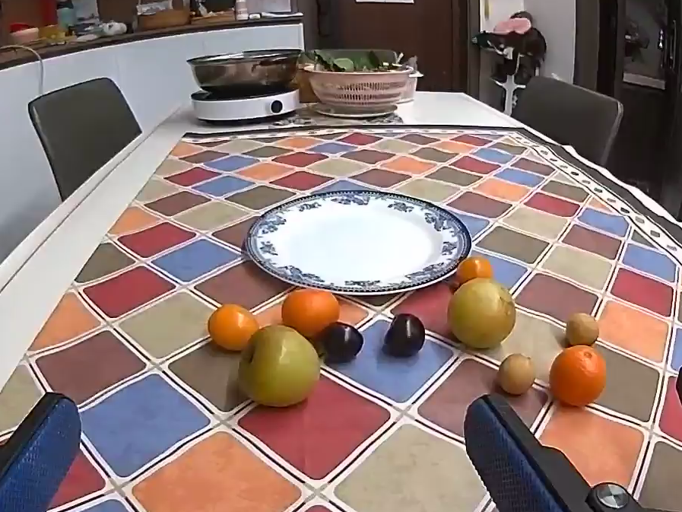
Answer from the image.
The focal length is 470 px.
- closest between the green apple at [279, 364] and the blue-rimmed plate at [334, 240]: The green apple.
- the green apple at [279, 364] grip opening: 2 inches.
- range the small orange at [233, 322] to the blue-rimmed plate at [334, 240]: 7 inches.
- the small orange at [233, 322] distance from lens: 13 inches.
